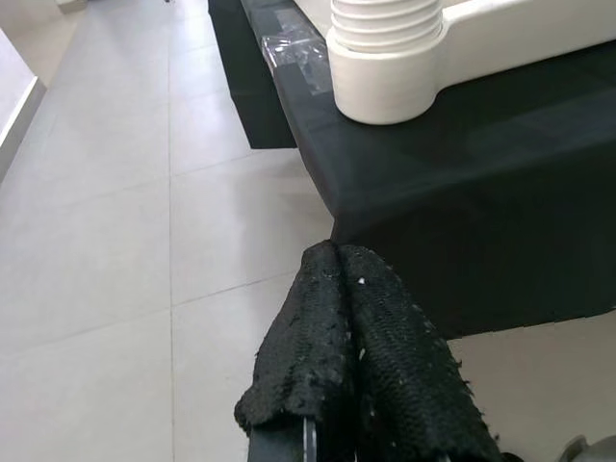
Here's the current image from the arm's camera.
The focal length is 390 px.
**Report the depth value at the spot at (372,29). Round it.**
19 centimetres.

**farther from camera: the spot at (92,325) or the spot at (281,24)?**
The spot at (92,325).

**How far is the spot at (162,254) from me, looking through this camera? Round it.**
115 centimetres.

**How far away does the spot at (381,227) sit from the point where this was shot? Round it.**
19 centimetres.

**How far off is the spot at (381,227) from the spot at (138,406)? Round it.**
88 centimetres.

**how far away is the spot at (138,406) from the camera in this shot
Round it.**
87 centimetres.

**Has the spot at (323,92) got more than 40 centimetres of space between it and the camera?**
Nope.

